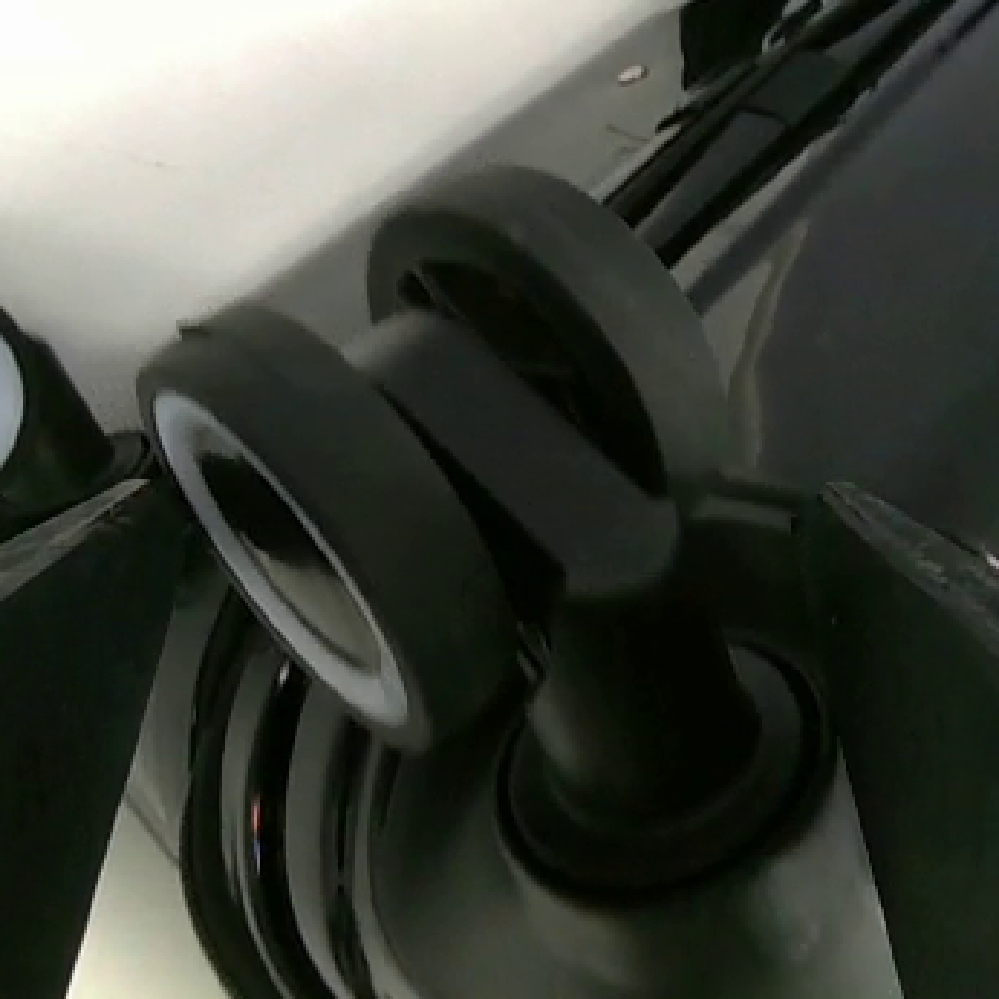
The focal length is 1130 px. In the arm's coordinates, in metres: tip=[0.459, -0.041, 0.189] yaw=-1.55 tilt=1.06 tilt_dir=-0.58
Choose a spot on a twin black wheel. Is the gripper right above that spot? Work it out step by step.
Twin black wheel: pixel (437, 489)
Going straight down, the gripper lands at: (486, 482)
Error right in the picture ≈ -0.024 m
Error up in the picture ≈ 0.005 m
Picture right, in the arm's axes = (cos(yaw), sin(yaw)) = (cos(-1.55), sin(-1.55)) = (0.021, -1.000)
Picture up, in the arm's axes = (-sin(yaw), cos(yaw)) = (1.000, 0.021)
Move = error right · picture right + error up · picture up = -0.024 · (0.021, -1.000) + 0.005 · (1.000, 0.021) = (0.004, 0.024) m
Target = tip + move = (0.459, -0.041) + (0.004, 0.024) = (0.463, -0.017) m
Distance to move = √(0.004² + 0.024²) = 0.024 m
Lined up (within 0.02 m)? 0.024 ≥ 0.02, so no
